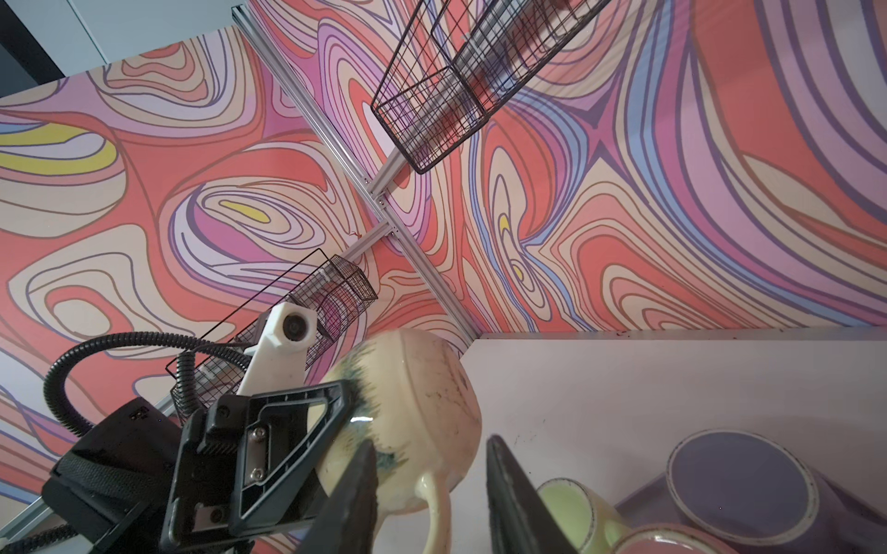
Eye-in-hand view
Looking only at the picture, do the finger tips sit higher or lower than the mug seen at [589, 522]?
Higher

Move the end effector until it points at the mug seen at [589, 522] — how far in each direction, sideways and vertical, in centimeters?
right: 11.8, then down: 15.7

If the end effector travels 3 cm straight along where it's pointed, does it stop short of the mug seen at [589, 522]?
Yes

